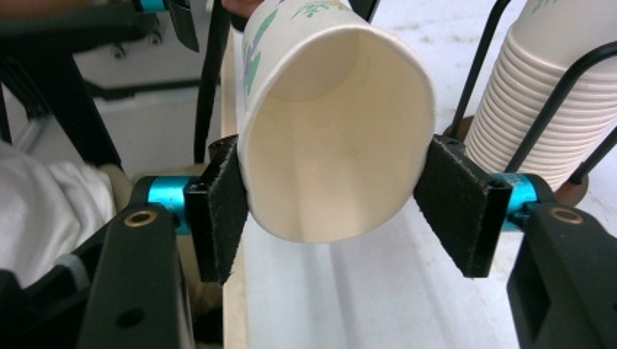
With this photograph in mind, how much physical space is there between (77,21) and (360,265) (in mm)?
419

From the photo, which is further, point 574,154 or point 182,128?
point 182,128

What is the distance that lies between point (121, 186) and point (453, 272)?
1.174 feet

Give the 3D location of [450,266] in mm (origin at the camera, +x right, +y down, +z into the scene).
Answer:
(93, 59, 203)

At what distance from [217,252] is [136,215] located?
21mm

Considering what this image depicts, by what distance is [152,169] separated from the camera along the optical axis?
116.0 cm

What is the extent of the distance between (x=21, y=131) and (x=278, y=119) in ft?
5.97

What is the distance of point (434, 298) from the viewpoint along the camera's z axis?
0.19m

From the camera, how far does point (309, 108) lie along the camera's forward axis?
15.7 centimetres

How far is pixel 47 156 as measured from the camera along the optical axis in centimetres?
132.6

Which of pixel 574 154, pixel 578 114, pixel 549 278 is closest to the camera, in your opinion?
pixel 549 278

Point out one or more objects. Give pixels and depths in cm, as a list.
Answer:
- cup (335, 137): 14.3 cm

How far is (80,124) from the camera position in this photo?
0.45 metres

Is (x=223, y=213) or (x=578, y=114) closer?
(x=223, y=213)

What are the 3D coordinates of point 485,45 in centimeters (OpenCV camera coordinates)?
(11.5, -8.3, 20.2)

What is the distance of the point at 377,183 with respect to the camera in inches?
4.74

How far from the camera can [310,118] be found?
153 millimetres

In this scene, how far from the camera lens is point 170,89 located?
4.879ft
